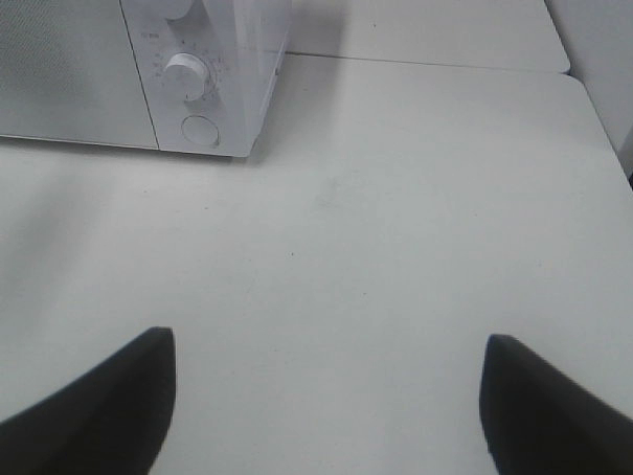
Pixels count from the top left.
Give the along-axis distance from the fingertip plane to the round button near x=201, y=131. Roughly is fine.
41 cm
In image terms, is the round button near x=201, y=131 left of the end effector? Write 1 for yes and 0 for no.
1
